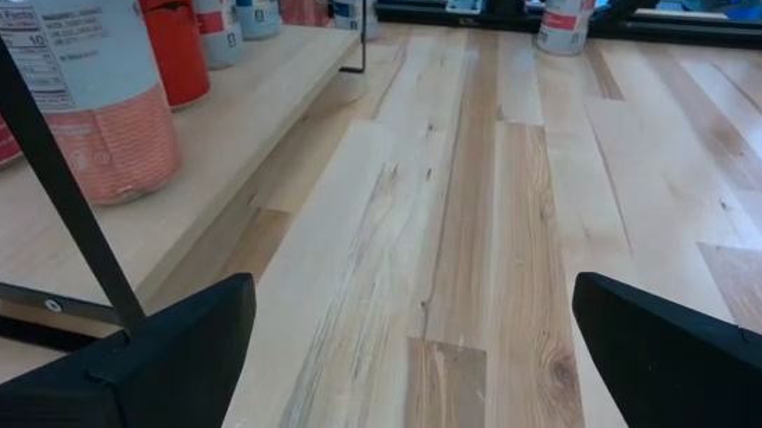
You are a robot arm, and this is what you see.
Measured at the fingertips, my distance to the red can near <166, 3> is 0.287 meters.
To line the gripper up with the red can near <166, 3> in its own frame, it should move 0.148 meters to the left and 0.086 meters up.
